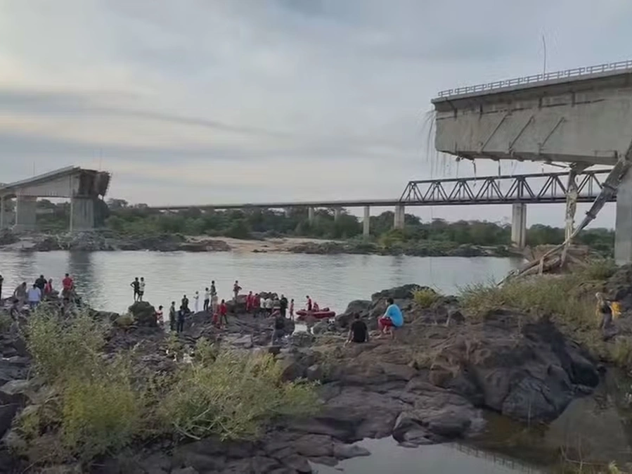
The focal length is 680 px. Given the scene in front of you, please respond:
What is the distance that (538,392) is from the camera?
14.3 m

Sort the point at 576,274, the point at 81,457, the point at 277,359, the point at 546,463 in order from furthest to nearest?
the point at 576,274, the point at 277,359, the point at 546,463, the point at 81,457

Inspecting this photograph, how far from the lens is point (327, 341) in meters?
19.7

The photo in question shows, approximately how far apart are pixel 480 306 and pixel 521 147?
11879mm

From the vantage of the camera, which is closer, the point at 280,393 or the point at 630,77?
the point at 280,393

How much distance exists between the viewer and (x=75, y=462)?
29.3 ft

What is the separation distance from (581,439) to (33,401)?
9370mm

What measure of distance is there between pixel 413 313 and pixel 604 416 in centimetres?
967

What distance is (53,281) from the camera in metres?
42.0

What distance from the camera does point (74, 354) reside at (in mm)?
10528

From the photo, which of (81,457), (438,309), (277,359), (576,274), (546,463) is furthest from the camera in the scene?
(576,274)

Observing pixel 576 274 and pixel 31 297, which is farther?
pixel 576 274

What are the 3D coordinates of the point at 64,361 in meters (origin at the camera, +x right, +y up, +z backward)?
(-3.93, -1.95, -10.47)

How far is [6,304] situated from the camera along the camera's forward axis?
993 inches

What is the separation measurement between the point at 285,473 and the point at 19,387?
15.7 ft

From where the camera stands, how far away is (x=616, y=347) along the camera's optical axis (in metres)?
18.8

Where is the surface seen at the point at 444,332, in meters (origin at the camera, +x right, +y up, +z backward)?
(3.30, -2.45, -17.72)

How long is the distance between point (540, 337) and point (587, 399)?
1.82m

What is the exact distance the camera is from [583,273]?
27.3 m

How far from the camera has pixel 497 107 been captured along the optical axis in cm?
3250

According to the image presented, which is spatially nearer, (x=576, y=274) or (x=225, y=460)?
(x=225, y=460)

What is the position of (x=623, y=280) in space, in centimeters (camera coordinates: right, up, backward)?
(1099, -158, -2497)

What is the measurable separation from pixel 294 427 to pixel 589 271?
750 inches
